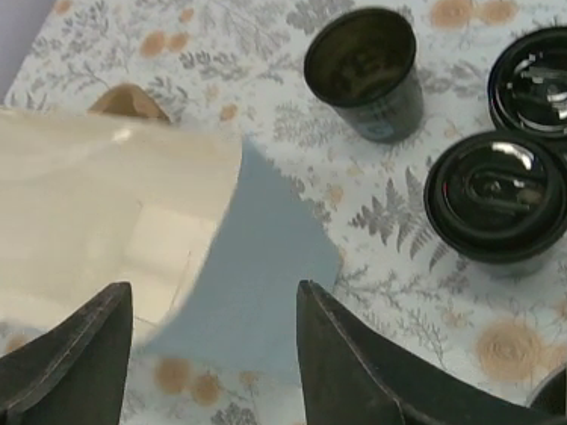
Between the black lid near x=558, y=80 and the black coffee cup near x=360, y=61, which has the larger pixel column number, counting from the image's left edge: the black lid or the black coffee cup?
The black lid
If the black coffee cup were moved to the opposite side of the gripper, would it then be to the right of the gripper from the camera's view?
No
